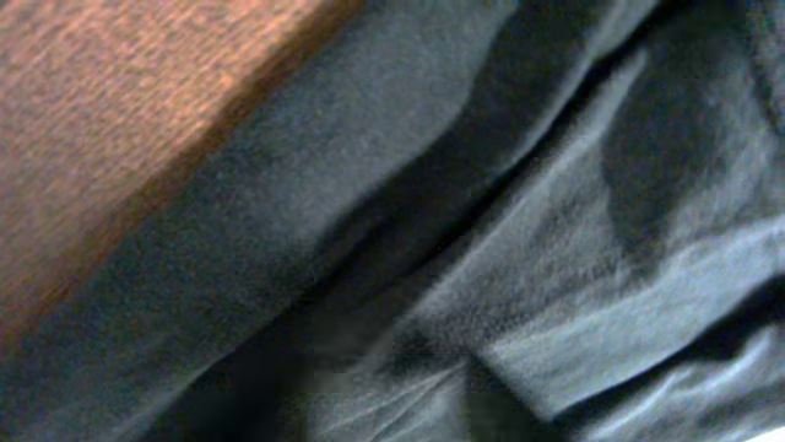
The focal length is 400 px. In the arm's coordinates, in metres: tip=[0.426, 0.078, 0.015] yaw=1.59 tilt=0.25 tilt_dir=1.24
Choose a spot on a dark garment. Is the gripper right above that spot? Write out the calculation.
Dark garment: pixel (461, 258)
Spot straight below the gripper: (378, 334)
Error right in the picture ~ 0.022 m
Error up in the picture ~ 0.019 m
Picture right, in the arm's axes = (cos(yaw), sin(yaw)) = (cos(1.59), sin(1.59)) = (-0.019, 1.000)
Picture up, in the arm's axes = (-sin(yaw), cos(yaw)) = (-1.000, -0.019)
Move = error right * picture right + error up * picture up = 0.022 * (-0.019, 1.000) + 0.019 * (-1.000, -0.019) = (-0.019, 0.022) m
New position = tip + move = (0.426, 0.078) + (-0.019, 0.022) = (0.407, 0.100) m
Length of the move = sqrt((-0.019)**2 + 0.022**2) = 0.029 m
Lined up (within 0.02 m)? 0.029 >= 0.02, so no
